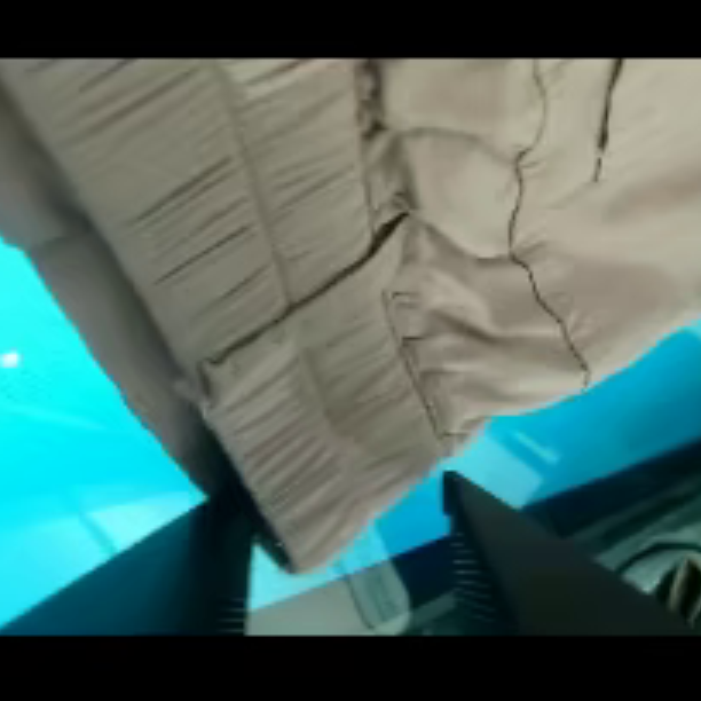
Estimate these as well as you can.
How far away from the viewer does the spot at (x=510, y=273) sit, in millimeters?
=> 171 millimeters.
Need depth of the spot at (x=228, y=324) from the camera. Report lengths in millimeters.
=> 117 millimeters.
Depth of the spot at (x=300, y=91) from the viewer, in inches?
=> 4 inches.
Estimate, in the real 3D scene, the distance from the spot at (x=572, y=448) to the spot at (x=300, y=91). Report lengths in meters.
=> 0.34 meters.
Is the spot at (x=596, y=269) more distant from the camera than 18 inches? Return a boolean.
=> False
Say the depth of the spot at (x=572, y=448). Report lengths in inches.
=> 16 inches.
